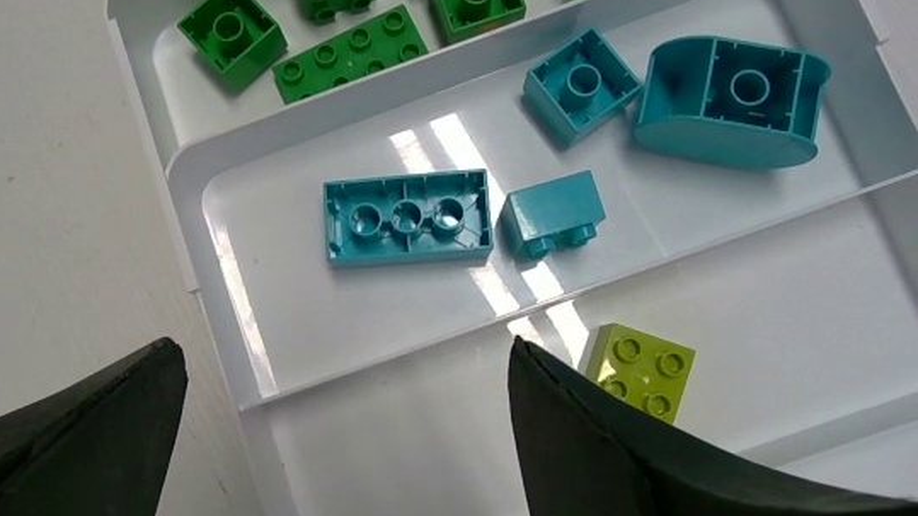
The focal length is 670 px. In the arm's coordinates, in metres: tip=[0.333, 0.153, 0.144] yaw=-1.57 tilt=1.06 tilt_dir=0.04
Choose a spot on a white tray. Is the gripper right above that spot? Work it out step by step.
White tray: pixel (367, 373)
Where the gripper would land: (382, 376)
Offset right in the picture ≈ -0.006 m
Offset up in the picture ≈ 0.001 m
Picture right, in the arm's axes = (cos(yaw), sin(yaw)) = (cos(-1.57), sin(-1.57)) = (0.001, -1.000)
Picture up, in the arm's axes = (-sin(yaw), cos(yaw)) = (1.000, 0.001)
Move = offset right × picture right + offset up × picture up = -0.006 × (0.001, -1.000) + 0.001 × (1.000, 0.001) = (0.001, 0.006) m
Target = tip + move = (0.333, 0.153) + (0.001, 0.006) = (0.334, 0.159) m
Length of the move = √(0.001² + 0.006²) = 0.006 m
Lined up (within 0.02 m)? 0.006 < 0.02, so yes
